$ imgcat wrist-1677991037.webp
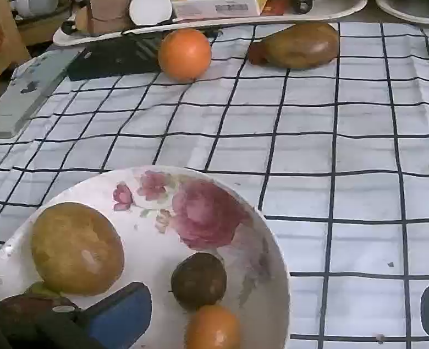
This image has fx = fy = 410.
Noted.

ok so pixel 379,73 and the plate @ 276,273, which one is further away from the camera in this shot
Pixel 379,73
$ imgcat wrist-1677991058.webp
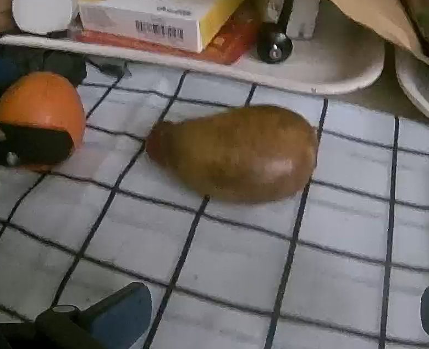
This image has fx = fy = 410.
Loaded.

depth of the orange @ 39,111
Roughly 0.190 meters
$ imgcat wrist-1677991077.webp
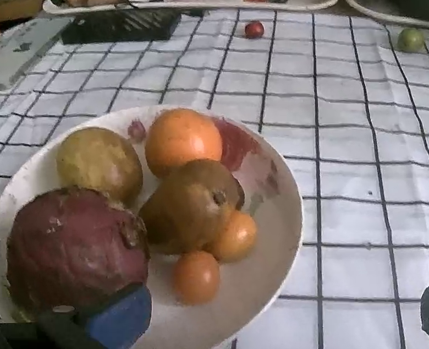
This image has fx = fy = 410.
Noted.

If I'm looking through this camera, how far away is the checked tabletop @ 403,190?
Roughly 0.277 meters
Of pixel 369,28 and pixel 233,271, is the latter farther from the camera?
No
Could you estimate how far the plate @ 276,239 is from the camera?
Roughly 0.236 meters
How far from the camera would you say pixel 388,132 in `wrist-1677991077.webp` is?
Roughly 0.321 meters
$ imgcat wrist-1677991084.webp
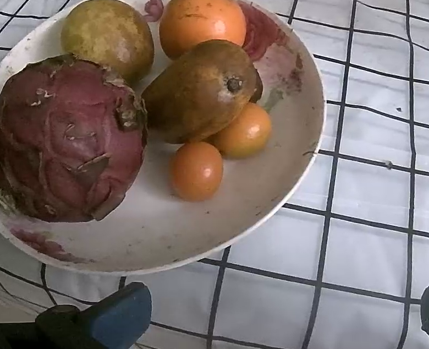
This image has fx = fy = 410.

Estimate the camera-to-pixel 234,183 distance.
Roughly 0.210 meters
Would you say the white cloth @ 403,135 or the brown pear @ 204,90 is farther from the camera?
The white cloth
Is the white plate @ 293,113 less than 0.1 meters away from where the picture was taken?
No
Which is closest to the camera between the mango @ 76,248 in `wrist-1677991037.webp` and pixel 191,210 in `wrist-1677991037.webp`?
The mango @ 76,248 in `wrist-1677991037.webp`
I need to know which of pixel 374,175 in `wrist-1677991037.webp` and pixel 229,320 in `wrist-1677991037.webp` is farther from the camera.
Pixel 374,175 in `wrist-1677991037.webp`
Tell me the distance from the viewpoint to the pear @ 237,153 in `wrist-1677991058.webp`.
Roughly 0.186 meters
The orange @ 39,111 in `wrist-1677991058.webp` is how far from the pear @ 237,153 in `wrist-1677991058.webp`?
Roughly 0.100 meters
